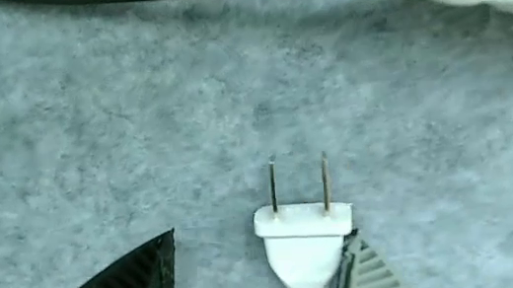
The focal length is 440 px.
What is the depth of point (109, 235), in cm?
13.2
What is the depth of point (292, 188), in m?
0.123
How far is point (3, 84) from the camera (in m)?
0.125
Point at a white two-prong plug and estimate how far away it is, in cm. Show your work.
Location: (301, 234)
Edge pixels: (264, 239), (340, 254)
Span in pixels = sqrt((340 - 264)^2 + (254 - 239)^2) = 77 px
True span ≈ 2.0 cm
Depth = focal length * true span / span in pixels = 440 * 2.0 / 77 = 11.4 cm
